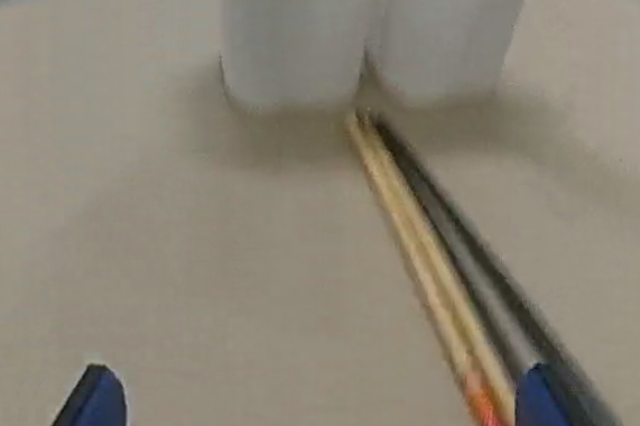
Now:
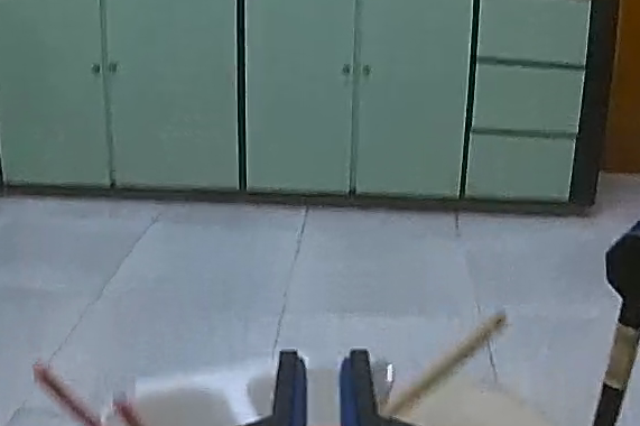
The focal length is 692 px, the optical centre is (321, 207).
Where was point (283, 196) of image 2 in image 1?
out of view
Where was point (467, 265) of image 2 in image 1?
[584, 9]
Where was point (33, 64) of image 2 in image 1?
out of view
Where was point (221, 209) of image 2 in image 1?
out of view
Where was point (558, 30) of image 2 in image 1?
out of view
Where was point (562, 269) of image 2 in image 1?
out of view
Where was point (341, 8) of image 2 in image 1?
out of view
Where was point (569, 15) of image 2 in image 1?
out of view
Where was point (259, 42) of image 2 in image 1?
out of view
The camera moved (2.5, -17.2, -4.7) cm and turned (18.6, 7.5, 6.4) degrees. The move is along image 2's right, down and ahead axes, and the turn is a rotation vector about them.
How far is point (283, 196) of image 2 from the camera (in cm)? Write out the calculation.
Match in image 1: out of view, so can't triangulate
Estimated depth: about 234.4 cm
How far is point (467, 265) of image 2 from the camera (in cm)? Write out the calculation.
Match in image 1: (584, 9)
Lens distortion: too large to triangulate
Estimated depth: about 191.4 cm
